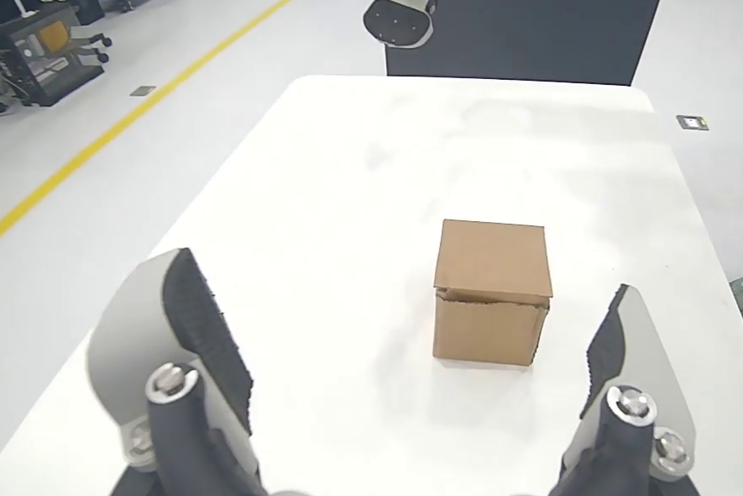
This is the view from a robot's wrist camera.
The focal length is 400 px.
the carton located at x=494, y=285 max extent: 11 cm
the carton located at x=494, y=285 width across: 8 cm
camera depth of the carton located at x=494, y=285: 27 cm
